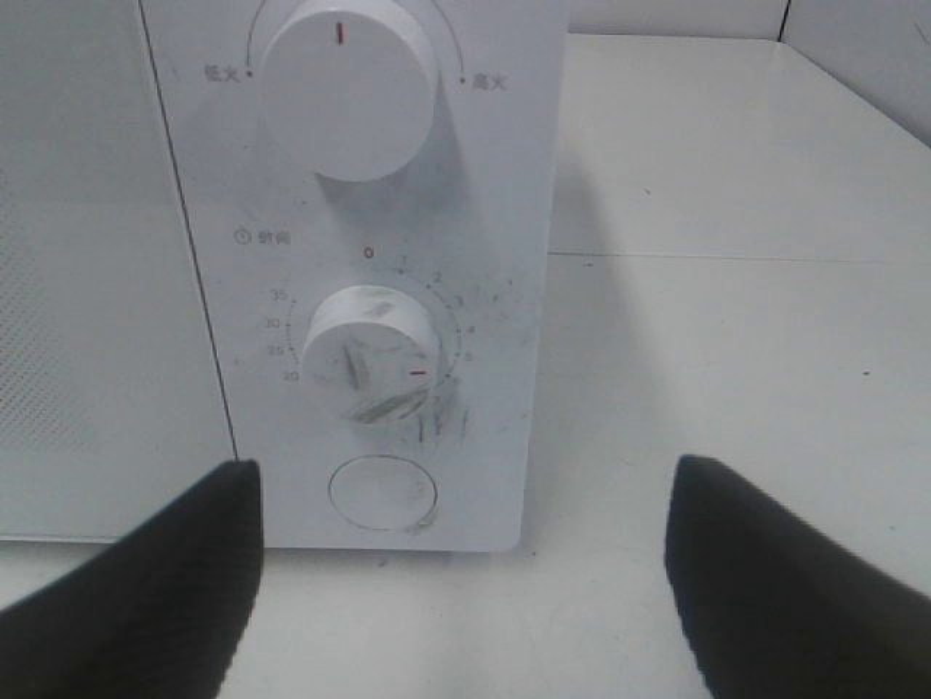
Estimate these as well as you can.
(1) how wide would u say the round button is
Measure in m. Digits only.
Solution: 0.035
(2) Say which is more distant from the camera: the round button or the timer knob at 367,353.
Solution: round button
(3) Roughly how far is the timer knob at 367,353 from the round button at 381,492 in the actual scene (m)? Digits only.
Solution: 0.071
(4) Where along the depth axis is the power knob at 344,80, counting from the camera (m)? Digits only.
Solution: 0.151
